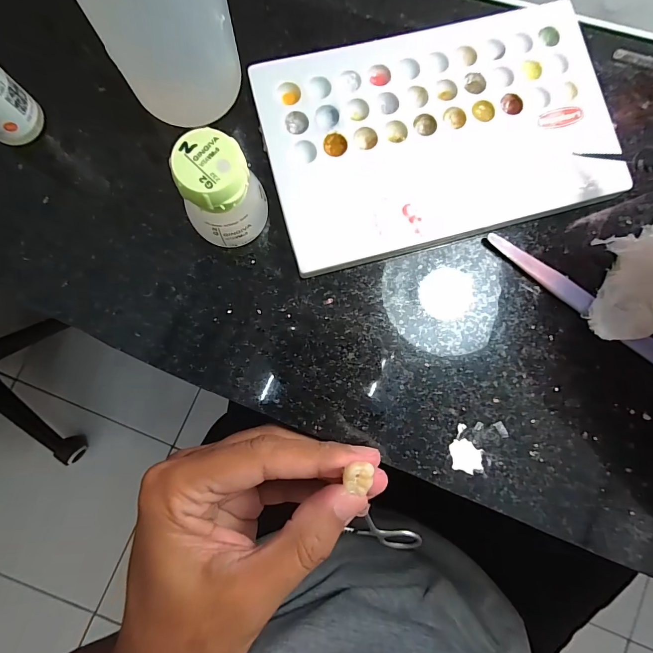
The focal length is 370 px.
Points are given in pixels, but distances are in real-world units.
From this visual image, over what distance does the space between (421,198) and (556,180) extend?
6.3cm

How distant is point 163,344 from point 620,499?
211 millimetres

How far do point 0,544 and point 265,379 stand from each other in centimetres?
128.3

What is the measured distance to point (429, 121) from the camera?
6.44 inches

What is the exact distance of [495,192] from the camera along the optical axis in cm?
16.4

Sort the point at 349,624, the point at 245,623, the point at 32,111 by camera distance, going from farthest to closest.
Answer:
the point at 349,624 → the point at 32,111 → the point at 245,623

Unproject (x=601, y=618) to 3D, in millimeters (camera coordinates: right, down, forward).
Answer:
(701, 744, 941)

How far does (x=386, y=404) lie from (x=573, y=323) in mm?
94

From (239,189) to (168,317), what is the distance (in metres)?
0.07

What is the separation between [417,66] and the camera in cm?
16.5

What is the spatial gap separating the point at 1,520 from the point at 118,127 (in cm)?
123.2

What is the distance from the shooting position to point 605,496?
0.16 m

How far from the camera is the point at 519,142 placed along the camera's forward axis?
16.7 cm

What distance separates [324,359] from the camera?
0.16 m

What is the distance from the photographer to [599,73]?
0.18 metres

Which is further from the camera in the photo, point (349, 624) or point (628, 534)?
point (349, 624)

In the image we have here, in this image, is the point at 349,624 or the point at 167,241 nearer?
the point at 167,241

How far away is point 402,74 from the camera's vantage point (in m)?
0.17

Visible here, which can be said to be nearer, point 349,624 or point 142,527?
point 142,527

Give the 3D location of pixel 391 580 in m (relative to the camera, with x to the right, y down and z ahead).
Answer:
(0.061, 0.238, 0.344)

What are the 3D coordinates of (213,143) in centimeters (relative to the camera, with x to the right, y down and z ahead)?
(-3.8, -6.1, 12.3)

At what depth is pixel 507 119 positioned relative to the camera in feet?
0.55

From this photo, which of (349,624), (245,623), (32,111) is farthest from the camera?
(349,624)
